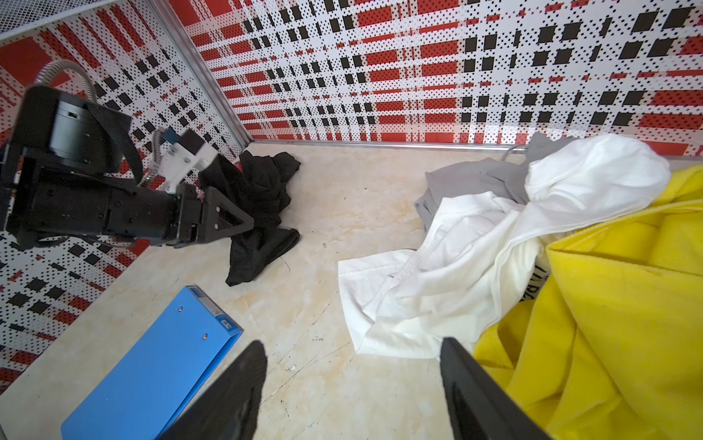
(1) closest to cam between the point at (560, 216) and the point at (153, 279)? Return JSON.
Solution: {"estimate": "point at (560, 216)"}
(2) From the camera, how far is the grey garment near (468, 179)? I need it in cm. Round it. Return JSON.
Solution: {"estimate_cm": 43}
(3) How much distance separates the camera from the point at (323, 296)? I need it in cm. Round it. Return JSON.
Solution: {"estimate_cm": 39}
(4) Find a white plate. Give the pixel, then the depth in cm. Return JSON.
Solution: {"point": null, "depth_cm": null}
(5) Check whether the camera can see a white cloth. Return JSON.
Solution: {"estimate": true}
